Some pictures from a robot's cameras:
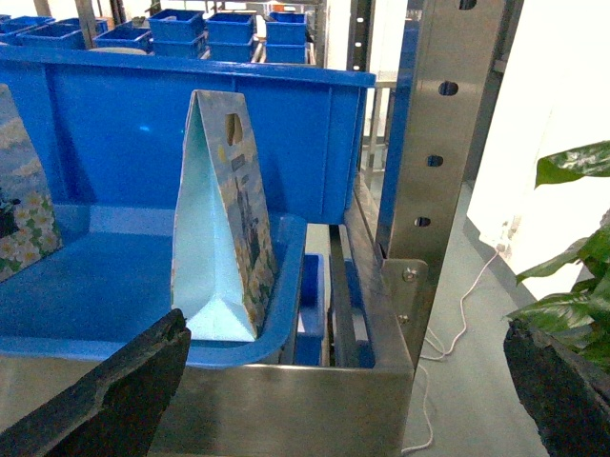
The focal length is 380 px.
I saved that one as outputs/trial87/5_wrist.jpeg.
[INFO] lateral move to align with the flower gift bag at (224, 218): 7 centimeters left.
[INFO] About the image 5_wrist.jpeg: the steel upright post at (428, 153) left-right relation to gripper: Right.
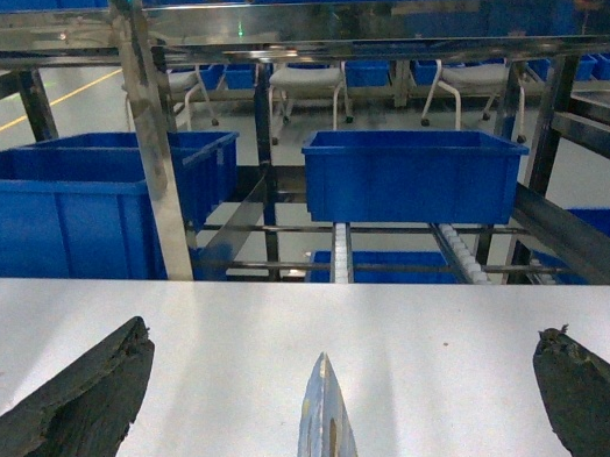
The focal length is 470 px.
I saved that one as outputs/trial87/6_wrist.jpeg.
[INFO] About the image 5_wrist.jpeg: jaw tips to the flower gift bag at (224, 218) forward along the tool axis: 15 centimeters.
